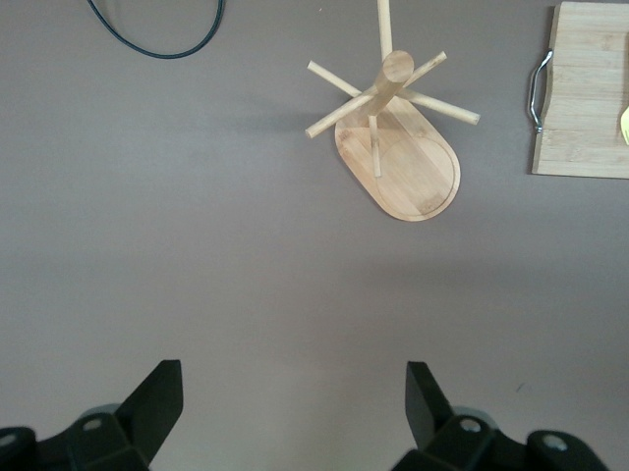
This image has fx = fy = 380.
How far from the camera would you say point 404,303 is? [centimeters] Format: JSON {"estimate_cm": 62.4}
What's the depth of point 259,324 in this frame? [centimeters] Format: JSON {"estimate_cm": 63.6}
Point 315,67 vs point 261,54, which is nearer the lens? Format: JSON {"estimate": "point 315,67"}
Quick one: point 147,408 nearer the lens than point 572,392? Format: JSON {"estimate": true}
